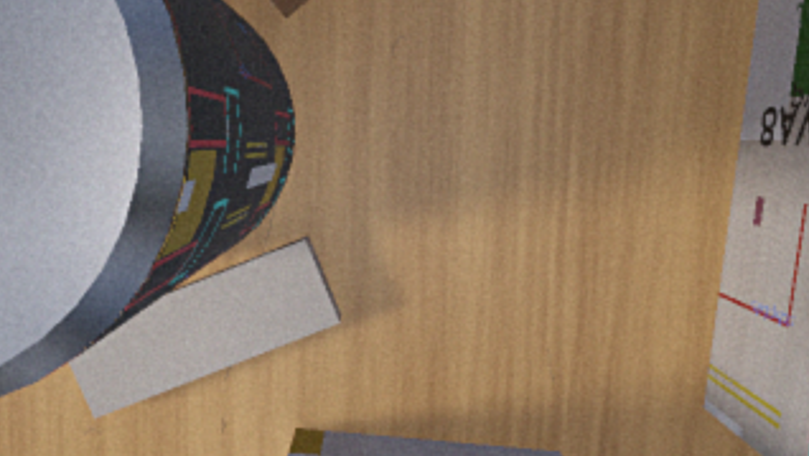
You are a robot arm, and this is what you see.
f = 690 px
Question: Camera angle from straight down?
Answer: 7 degrees

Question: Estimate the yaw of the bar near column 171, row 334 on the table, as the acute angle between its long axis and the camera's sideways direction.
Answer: 21 degrees

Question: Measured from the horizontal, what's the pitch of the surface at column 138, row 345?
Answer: 0 degrees

